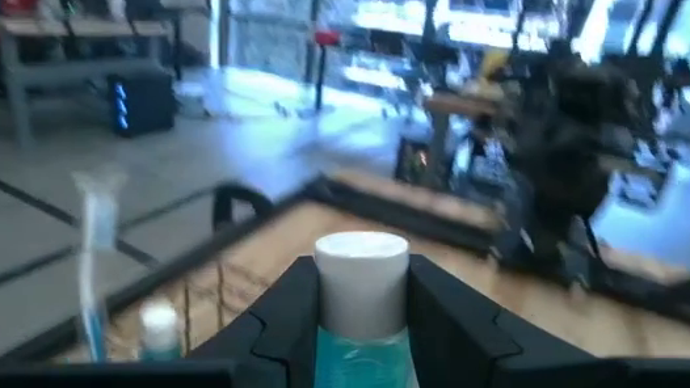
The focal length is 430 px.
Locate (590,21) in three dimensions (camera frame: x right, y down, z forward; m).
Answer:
(1.985, -1.395, 3.521)

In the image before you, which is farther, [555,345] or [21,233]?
[21,233]

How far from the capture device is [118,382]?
34 mm

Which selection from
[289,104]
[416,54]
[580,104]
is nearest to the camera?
[580,104]

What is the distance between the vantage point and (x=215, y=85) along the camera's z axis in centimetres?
490.2

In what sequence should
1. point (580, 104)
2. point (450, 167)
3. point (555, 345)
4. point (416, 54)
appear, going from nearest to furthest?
point (555, 345)
point (580, 104)
point (450, 167)
point (416, 54)

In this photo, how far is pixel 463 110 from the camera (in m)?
1.738

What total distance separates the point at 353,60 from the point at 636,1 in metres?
2.499

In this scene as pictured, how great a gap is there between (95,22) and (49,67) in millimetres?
488

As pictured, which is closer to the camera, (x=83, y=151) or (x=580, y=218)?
(x=580, y=218)

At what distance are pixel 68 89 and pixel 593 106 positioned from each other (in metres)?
4.080

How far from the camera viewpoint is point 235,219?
2.104 ft

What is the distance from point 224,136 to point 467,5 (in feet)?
8.485

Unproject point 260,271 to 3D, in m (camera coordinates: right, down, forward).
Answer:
(-0.104, 0.096, 0.515)

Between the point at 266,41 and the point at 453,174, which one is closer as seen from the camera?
the point at 453,174

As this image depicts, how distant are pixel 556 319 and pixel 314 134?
3526 mm

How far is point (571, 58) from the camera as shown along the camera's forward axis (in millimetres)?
436

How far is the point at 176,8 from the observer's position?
3.890 m

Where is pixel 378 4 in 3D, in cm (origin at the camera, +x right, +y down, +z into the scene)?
(34.5, -198.6, 448.1)

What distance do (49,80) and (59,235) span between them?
5.000ft

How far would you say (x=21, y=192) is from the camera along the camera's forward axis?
7.599ft

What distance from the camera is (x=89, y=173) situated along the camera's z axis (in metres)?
2.641

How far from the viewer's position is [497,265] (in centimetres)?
59.8
